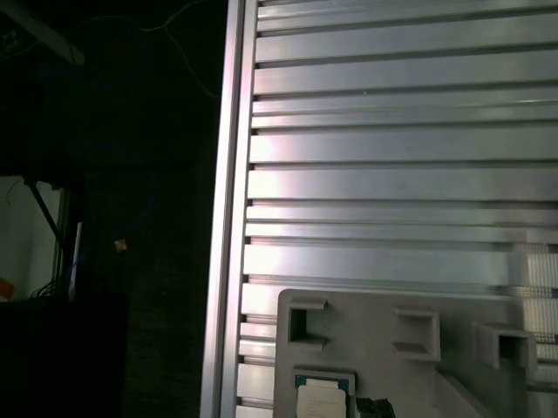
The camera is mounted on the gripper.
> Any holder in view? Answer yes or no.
yes
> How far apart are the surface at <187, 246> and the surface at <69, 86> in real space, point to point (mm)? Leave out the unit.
840
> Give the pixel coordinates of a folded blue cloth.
not in view
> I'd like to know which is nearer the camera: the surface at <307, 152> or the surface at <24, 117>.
surface at <307, 152>
